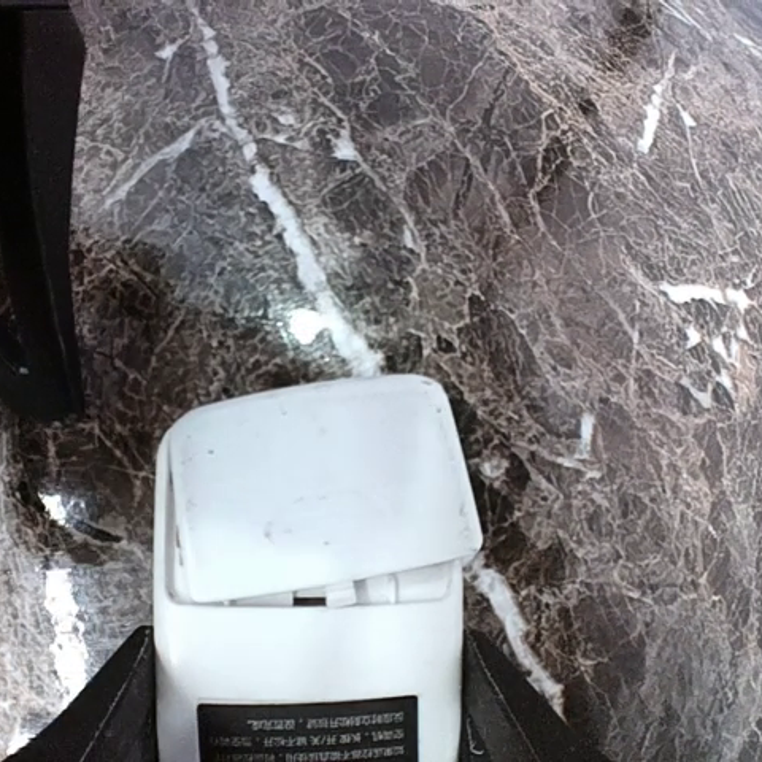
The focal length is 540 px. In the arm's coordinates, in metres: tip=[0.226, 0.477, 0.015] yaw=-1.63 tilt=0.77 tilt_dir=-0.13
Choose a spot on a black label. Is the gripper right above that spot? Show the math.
Black label: at (377, 729)
Where the gripper would land: (312, 658)
Gap right in the image ≈ 0.010 m
Gap up in the image ≈ -0.011 m
Image right, in the arm's axes = (cos(yaw), sin(yaw)) = (cos(-1.63), sin(-1.63)) = (-0.059, -0.998)
Image up, in the arm's axes = (-sin(yaw), cos(yaw)) = (0.998, -0.059)
Move = gap right × image right + gap up × image up = 0.010 × (-0.059, -0.998) + (-0.011) × (0.998, -0.059) = (-0.012, -0.009) m
Goal = tip + move = (0.226, 0.477) + (-0.012, -0.009) = (0.214, 0.468) m
Distance to move = √((-0.012)² + (-0.009)²) = 0.015 m
Lined up (within 0.02 m)? 0.015 < 0.02, so yes
